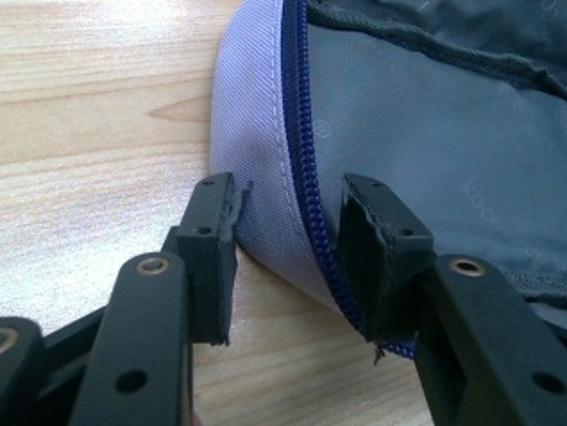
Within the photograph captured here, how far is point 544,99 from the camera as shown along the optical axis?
6.69 inches

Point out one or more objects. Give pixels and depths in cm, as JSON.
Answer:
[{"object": "blue zipper", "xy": [304, 149], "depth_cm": 7.7}]

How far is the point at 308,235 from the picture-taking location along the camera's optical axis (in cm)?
7.9

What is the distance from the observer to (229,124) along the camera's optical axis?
0.094 metres

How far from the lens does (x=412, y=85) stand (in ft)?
0.485

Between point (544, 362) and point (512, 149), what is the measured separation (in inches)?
4.89

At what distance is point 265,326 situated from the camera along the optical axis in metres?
0.104

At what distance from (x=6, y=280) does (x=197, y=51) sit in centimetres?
9.0

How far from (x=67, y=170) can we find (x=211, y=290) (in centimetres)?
5.9

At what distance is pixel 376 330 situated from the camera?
77 millimetres

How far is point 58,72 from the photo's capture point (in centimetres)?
11.1

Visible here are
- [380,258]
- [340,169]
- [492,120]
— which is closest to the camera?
[380,258]

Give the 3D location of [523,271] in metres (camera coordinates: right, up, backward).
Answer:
(0.076, -0.019, -0.127)

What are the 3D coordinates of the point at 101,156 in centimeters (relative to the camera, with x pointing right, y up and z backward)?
(-5.1, 1.6, -10.6)

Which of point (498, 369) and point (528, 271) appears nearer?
point (498, 369)

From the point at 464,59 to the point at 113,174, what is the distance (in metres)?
0.141

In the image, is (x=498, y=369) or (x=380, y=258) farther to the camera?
(x=380, y=258)

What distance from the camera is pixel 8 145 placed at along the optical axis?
0.323ft
